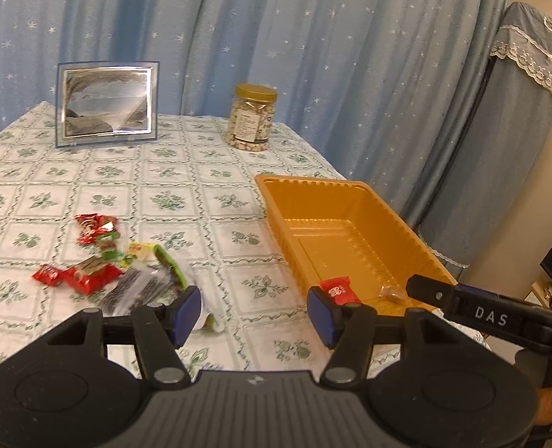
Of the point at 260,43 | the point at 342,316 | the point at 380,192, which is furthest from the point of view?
the point at 380,192

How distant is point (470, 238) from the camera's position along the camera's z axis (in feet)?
3.830

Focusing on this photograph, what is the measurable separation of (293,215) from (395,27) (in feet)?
2.723

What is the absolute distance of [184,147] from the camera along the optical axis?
577 millimetres

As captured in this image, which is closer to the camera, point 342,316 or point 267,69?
point 342,316

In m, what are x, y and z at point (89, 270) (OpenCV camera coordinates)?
(-0.181, 0.047, 0.241)

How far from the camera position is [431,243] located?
128.1 cm

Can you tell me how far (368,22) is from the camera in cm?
81.2

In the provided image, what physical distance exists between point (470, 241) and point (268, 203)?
49.18 inches

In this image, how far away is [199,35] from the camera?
65.1 centimetres

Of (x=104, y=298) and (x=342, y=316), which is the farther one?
(x=104, y=298)

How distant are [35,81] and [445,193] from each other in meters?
1.644

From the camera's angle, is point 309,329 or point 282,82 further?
point 282,82

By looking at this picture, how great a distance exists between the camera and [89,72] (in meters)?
0.425

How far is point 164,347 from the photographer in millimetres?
71

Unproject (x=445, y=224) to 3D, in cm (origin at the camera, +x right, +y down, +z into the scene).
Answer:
(79.0, 0.6, 120.1)

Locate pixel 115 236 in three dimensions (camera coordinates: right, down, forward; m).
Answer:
(-0.193, 0.016, 0.315)

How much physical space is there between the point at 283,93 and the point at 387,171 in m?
0.715

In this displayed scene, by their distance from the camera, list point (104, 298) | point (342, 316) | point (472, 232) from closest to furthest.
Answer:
point (342, 316), point (104, 298), point (472, 232)

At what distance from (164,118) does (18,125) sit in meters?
0.403

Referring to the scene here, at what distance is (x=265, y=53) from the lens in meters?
0.763

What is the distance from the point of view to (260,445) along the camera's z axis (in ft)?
0.134

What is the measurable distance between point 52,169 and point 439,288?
562mm
